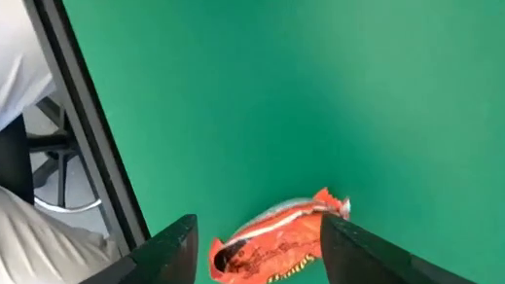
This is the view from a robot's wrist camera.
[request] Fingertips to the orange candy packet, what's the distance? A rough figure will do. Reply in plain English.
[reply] The distance from the fingertips to the orange candy packet is 46 mm.
